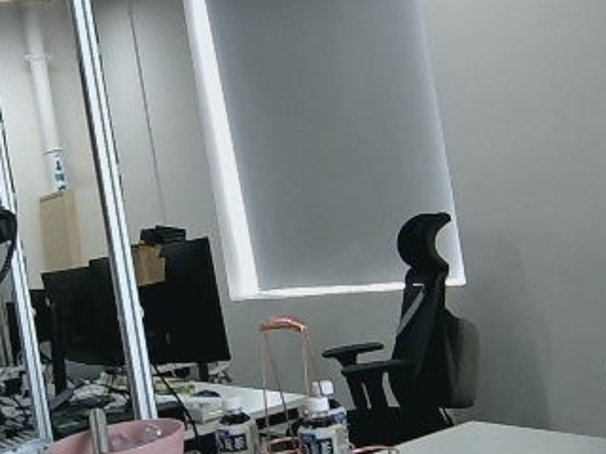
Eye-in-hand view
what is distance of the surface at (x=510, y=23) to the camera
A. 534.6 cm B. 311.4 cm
B
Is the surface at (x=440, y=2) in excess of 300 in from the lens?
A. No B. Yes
A
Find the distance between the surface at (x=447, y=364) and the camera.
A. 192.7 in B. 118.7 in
B
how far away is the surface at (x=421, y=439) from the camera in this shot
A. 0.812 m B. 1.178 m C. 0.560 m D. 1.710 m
D
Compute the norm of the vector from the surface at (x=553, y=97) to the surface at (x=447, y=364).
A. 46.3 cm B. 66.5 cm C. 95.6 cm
C
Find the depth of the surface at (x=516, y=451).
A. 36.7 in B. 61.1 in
B
